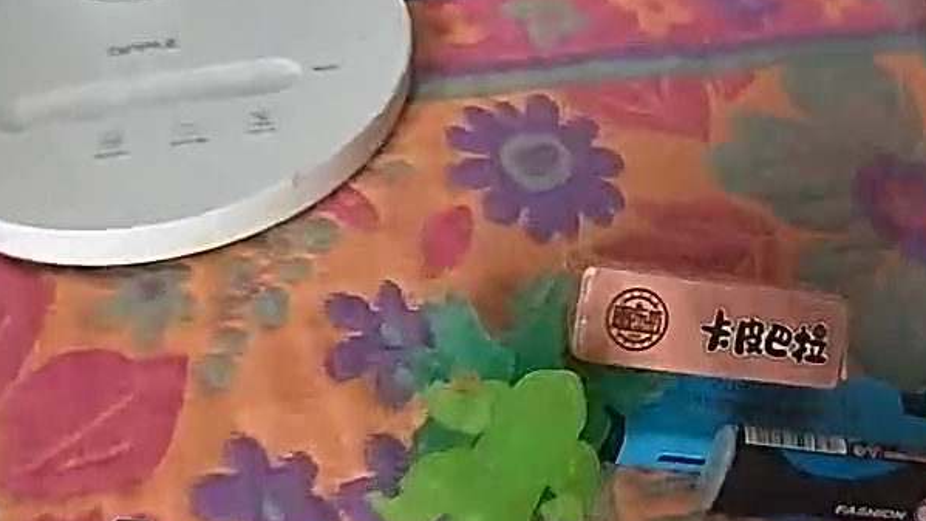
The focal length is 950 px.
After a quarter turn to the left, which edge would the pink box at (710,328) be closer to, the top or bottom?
Top
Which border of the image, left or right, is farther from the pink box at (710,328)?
Left
